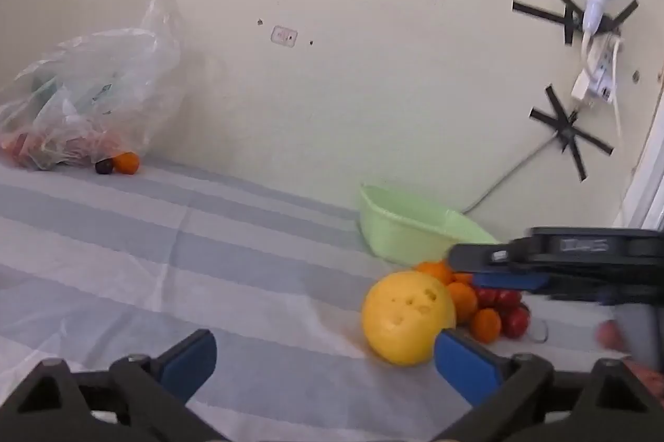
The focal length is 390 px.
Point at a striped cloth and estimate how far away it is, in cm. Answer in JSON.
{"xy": [96, 268], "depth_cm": 23.1}
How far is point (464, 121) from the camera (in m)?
0.55
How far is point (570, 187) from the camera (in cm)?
62.2
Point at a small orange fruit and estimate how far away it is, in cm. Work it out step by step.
Pixel: (465, 301)
Edge pixels: (458, 282), (470, 319)
Size in pixels = √((470 − 458)² + (319 − 282)²) = 39 px
Real size ≈ 3.3 cm
Depth = focal length × real size ÷ size in pixels = 390 × 3.3 ÷ 39 = 33.0 cm
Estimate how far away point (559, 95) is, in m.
0.54
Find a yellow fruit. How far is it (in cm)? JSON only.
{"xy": [407, 308], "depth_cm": 23.8}
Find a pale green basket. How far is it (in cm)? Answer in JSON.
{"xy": [404, 227], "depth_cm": 38.7}
